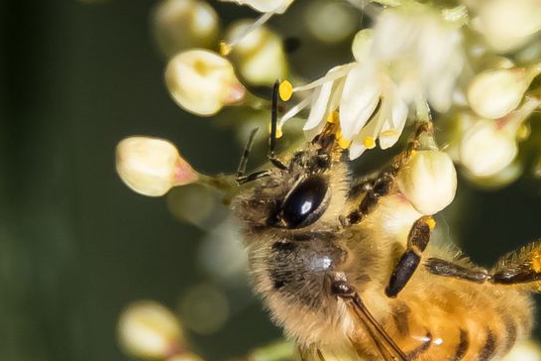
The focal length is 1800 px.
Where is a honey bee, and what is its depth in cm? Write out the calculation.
Pixel: (388, 288)
Endpoints: (239, 194), (500, 353)
Size in the image = √((500 − 239)² + (353 − 194)²) = 306 px
Real size ≈ 1.1 cm
Distance from the camera = focal length × real size / size in the image = 1800 × 1.1 / 306 = 6.5 cm
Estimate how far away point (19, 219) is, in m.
0.06
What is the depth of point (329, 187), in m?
0.06
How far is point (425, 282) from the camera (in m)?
0.07
